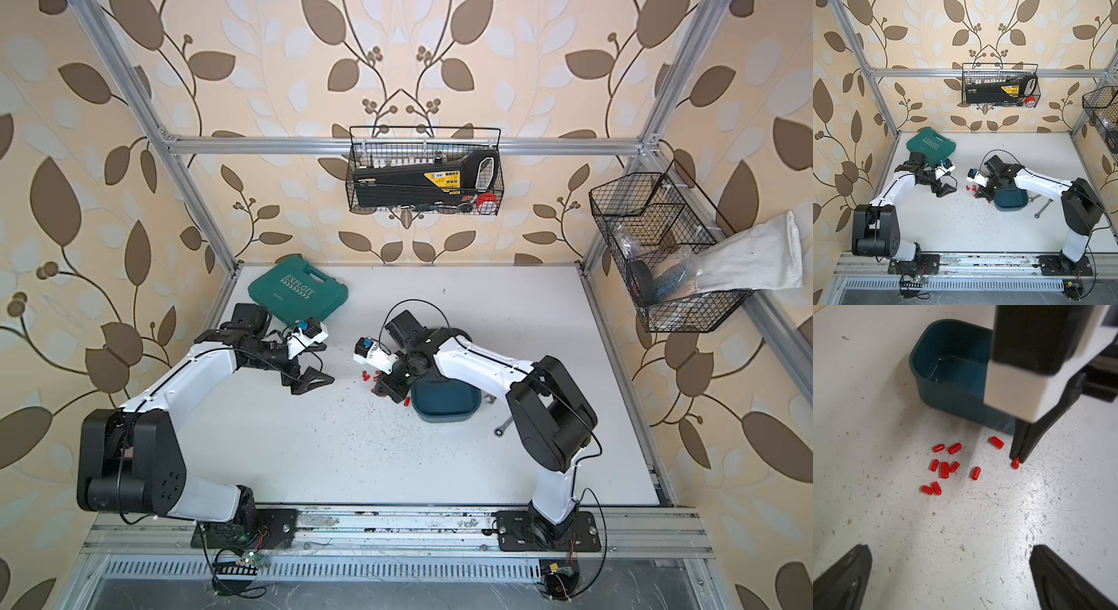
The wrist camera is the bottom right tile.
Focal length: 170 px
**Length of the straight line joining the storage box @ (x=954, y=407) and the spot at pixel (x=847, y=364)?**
233 millimetres.

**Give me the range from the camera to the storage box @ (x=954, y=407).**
278 millimetres.

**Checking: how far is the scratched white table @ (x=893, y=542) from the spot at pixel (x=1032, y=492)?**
208 millimetres.

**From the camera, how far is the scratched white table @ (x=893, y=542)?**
209 millimetres.

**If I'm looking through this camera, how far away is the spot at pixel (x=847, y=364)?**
313 millimetres.

